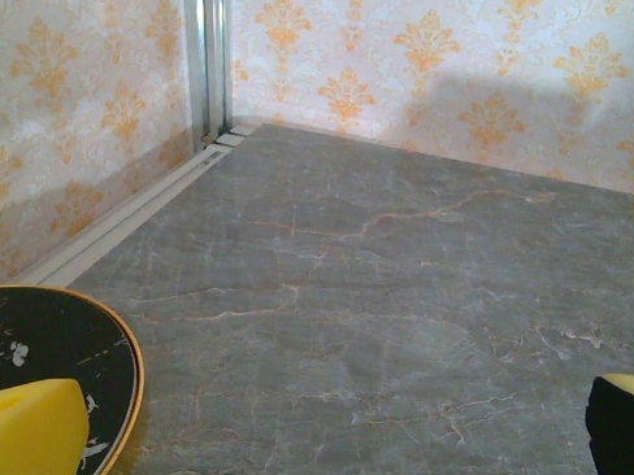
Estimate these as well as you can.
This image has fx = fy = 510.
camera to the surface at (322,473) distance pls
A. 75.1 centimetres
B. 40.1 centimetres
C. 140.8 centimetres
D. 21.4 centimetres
D
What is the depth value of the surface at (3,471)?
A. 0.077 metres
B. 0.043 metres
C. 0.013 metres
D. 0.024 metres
A
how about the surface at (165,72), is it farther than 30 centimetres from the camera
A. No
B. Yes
B
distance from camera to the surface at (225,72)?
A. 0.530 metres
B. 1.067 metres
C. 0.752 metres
A
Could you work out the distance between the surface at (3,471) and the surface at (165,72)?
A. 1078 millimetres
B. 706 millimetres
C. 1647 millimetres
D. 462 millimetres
D
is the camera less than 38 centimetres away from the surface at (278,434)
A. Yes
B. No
A
